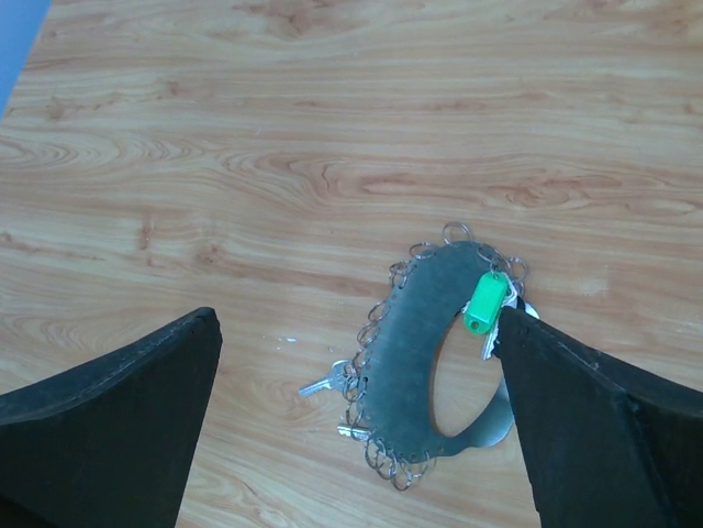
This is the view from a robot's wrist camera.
### At what distance from the camera does pixel (4, 270) appear? Roughly is fine.
552 millimeters

### Camera-to-pixel (392, 86) range? Roughly is fine.
443 millimeters

### How far away does pixel (85, 48) sit from the point where this was shot? Roughly is fine.
625 millimeters

### How much more distant from the viewpoint is pixel (116, 333) than pixel (402, 410)? Roughly is fine.
120 millimeters

### What is the distance between the camera and pixel (219, 485)? Roughly is fine.
389 millimeters

